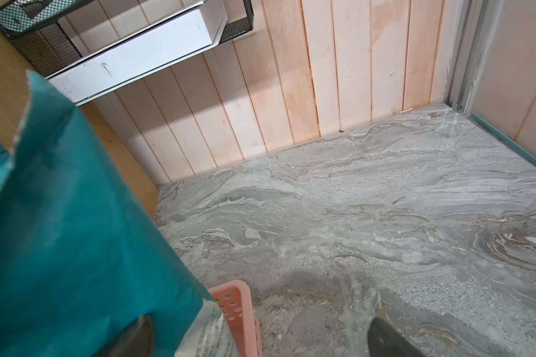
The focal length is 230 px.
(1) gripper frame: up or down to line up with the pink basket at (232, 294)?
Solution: down
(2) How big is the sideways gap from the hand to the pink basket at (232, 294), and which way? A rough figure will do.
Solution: left: 3cm
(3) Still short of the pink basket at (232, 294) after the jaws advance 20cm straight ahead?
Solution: no
